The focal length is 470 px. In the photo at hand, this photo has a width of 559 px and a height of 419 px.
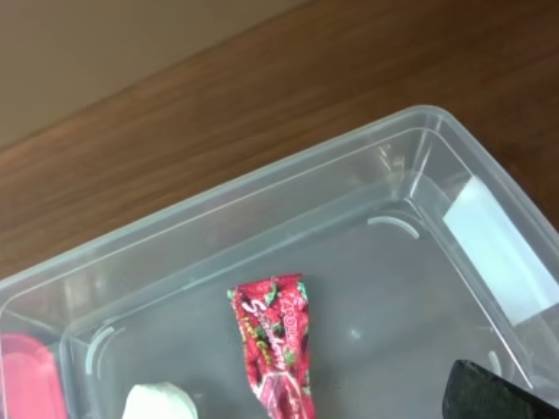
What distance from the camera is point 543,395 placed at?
0.308m

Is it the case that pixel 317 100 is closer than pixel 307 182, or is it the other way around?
pixel 307 182

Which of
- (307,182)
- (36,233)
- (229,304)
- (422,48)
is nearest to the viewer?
(307,182)

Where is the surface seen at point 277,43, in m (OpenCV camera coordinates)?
(-0.004, -0.170, 0.482)

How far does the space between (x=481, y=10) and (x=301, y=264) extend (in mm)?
311

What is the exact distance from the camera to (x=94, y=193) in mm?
420

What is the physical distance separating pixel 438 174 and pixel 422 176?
1.8 cm

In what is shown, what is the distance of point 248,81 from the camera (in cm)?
46.3

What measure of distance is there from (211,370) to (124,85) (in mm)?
298

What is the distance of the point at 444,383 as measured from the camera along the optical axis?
32.3cm

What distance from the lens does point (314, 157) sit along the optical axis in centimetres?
29.6

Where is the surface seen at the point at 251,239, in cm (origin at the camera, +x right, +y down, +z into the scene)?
(-2.3, 2.3, 35.9)

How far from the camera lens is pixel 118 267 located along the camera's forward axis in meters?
0.302

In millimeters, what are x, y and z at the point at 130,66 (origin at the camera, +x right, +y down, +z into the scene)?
(-148, -142, 449)

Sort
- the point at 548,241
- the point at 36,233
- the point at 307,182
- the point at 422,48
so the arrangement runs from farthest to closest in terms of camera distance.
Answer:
the point at 422,48 → the point at 36,233 → the point at 307,182 → the point at 548,241

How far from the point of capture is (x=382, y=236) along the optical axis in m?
0.372

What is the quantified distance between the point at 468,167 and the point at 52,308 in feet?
0.939

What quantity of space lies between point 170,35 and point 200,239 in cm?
23.1

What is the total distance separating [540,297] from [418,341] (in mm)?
86

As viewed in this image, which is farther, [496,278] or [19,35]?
[19,35]

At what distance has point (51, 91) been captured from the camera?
427mm

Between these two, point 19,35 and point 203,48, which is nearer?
point 19,35

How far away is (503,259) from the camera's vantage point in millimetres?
300
